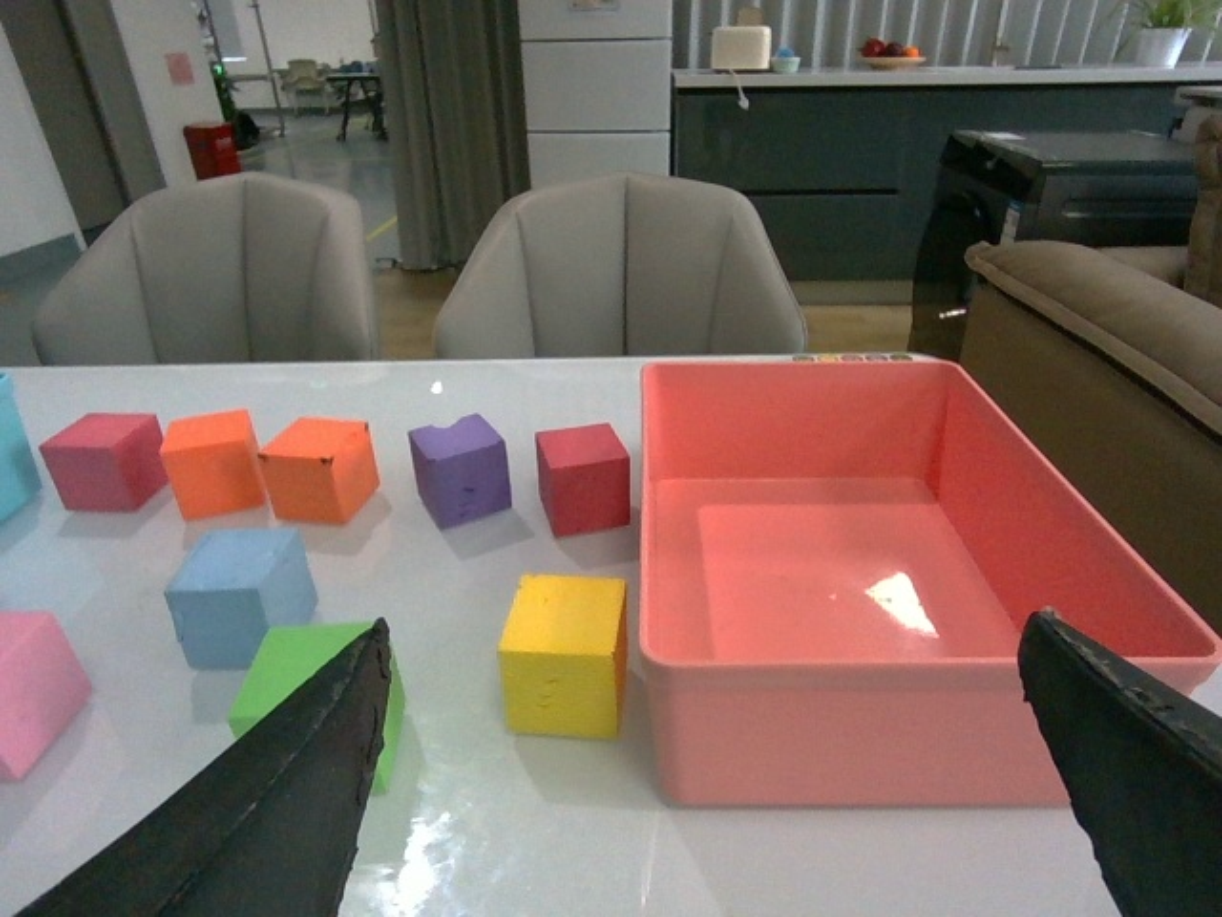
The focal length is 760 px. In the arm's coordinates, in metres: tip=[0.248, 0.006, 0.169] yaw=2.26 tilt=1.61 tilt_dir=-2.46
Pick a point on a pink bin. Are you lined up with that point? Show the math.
Pink bin: pixel (900, 736)
Going straight down, the gripper lands: below the picture
Offset right in the picture ≈ 0.113 m
Offset up in the picture ≈ 0.166 m
Picture right, in the arm's axes = (cos(yaw), sin(yaw)) = (cos(2.26), sin(2.26)) = (-0.636, 0.772)
Picture up, in the arm's axes = (-sin(yaw), cos(yaw)) = (-0.772, -0.636)
Move = offset right × picture right + offset up × picture up = 0.113 × (-0.636, 0.772) + 0.166 × (-0.772, -0.636) = (-0.200, -0.018) m
New position = tip + move = (0.248, 0.006) + (-0.200, -0.018) = (0.048, -0.012) m
Distance to move = √((-0.200)² + (-0.018)²) = 0.201 m
Lined up (within 0.02 m)? 0.201 ≥ 0.02, so no
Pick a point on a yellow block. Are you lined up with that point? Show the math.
Yellow block: pixel (564, 654)
Going straight down, the gripper lands: below the picture
Offset right in the picture ≈ -0.039 m
Offset up in the picture ≈ 0.214 m
Picture right, in the arm's axes = (cos(yaw), sin(yaw)) = (cos(2.26), sin(2.26)) = (-0.636, 0.772)
Picture up, in the arm's axes = (-sin(yaw), cos(yaw)) = (-0.772, -0.636)
Move = offset right × picture right + offset up × picture up = -0.039 × (-0.636, 0.772) + 0.214 × (-0.772, -0.636) = (-0.140, -0.166) m
New position = tip + move = (0.248, 0.006) + (-0.140, -0.166) = (0.108, -0.160) m
Distance to move = √((-0.140)² + (-0.166)²) = 0.217 m
Lined up (within 0.02 m)? 0.217 ≥ 0.02, so no
